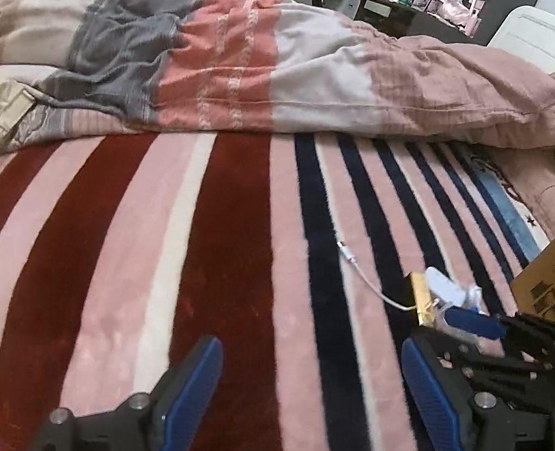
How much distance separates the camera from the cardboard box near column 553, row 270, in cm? 23.9 cm
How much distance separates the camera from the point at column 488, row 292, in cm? 29.0 cm
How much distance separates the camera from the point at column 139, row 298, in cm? 20.6 cm
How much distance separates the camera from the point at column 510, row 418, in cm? 4.9 cm
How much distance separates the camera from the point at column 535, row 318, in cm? 17.6 cm
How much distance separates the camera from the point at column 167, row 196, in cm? 28.8 cm
